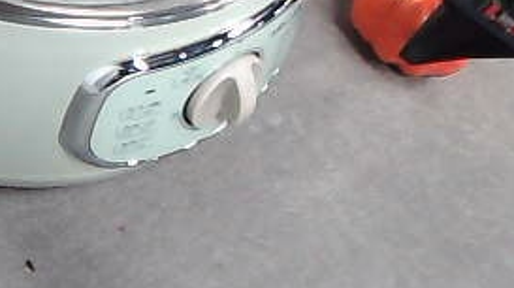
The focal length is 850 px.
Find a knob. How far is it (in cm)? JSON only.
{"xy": [223, 98], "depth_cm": 35.3}
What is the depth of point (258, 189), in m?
0.431
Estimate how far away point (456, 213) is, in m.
0.458
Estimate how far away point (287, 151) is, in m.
0.449
